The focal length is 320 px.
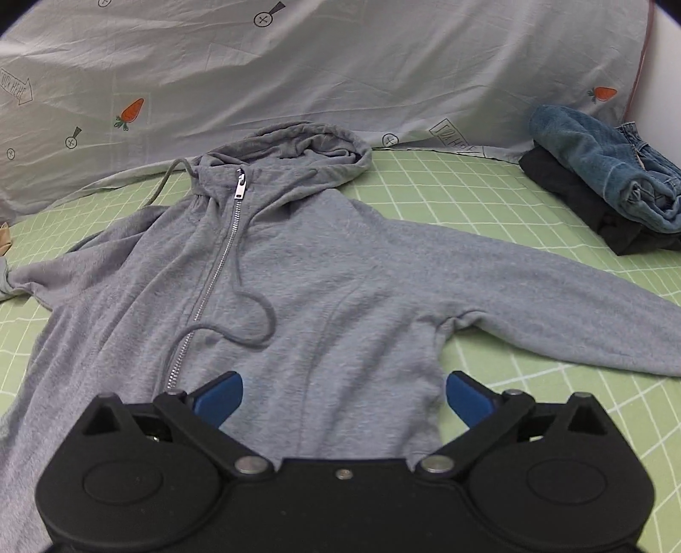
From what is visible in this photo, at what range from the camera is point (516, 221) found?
332 mm

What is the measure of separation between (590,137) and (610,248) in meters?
0.153

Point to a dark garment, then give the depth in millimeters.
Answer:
(604, 179), 265 millimeters

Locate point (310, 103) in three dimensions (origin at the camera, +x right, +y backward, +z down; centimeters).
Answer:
(-5.9, -44.5, -31.1)

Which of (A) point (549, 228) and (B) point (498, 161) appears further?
(B) point (498, 161)

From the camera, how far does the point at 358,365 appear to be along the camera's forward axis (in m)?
0.189

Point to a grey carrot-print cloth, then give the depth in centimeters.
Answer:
(340, 64), 40.2 centimeters

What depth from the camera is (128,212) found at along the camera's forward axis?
1.196ft

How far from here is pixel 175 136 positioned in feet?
1.436

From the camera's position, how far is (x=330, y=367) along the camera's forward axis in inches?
7.46

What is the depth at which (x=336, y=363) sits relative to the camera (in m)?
0.191

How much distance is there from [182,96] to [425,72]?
0.396 meters

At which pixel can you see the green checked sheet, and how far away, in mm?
[489, 199], 369 mm

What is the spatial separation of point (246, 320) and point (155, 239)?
163mm

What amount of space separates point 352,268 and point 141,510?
0.737 ft

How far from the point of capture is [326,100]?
444 millimetres

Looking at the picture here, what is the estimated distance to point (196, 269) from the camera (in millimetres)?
252

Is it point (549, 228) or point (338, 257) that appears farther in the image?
point (549, 228)

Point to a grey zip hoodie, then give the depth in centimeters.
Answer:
(323,280), 23.8 centimeters

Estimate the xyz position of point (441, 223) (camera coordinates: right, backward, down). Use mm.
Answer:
(101, -322, -76)

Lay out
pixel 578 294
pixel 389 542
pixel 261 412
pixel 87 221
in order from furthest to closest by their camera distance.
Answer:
pixel 87 221
pixel 578 294
pixel 261 412
pixel 389 542
